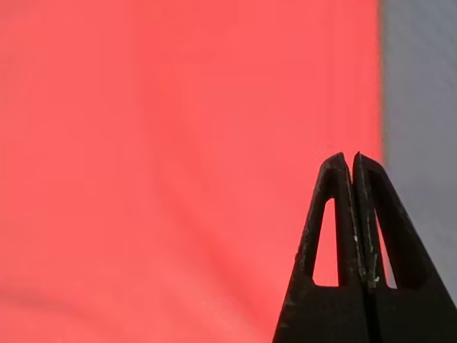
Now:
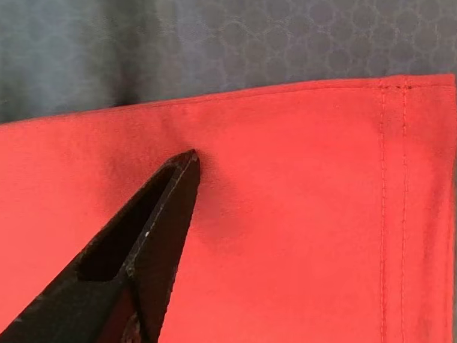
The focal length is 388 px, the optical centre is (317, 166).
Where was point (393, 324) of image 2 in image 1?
[336, 88]
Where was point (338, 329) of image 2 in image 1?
[297, 91]
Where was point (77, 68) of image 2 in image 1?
out of view
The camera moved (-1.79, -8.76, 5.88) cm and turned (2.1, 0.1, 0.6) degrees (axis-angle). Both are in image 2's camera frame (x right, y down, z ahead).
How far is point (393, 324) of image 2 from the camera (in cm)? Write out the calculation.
In image 1: (336, 88)
Lens distortion: small
Corrected for the turn = (336, 88) rotated by (-2.1, -0.1, -0.6) degrees = (334, 103)
Parallax in y = 103 - 324 = -221 px
Pixels from centre = 103 - 166 = -63 px
Depth = (focal length * move down - pixels from centre * move ahead) / parallax = (388 * (-8.76) - (-63) * 5.88) / (-221) = (-3398.88 - (-370.44)) / (-221) = -3028.44 / (-221) = 13.7 cm
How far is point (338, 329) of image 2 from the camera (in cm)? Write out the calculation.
In image 1: (297, 91)
Lens distortion: small
Corrected for the turn = (297, 91) rotated by (-2.1, -0.1, -0.6) degrees = (296, 106)
Parallax in y = 106 - 329 = -223 px
Pixels from centre = 106 - 166 = -60 px
Depth = (focal length * move down - pixels from centre * move ahead) / parallax = (388 * (-8.76) - (-60) * 5.88) / (-223) = (-3398.88 - (-352.8)) / (-223) = -3046.08 / (-223) = 13.7 cm
